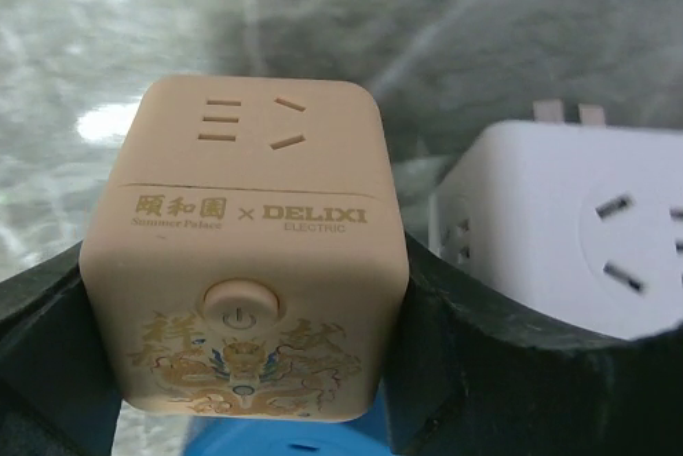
If a background remover erased everything farther away than the nearer of the blue cube socket at (240, 455) and the beige socket cube at (243, 256), would the blue cube socket at (240, 455) be erased?
yes
In a depth map from this camera where larger values mean farther, would the beige socket cube at (243, 256) have a smaller value than the blue cube socket at (240, 455)?
yes
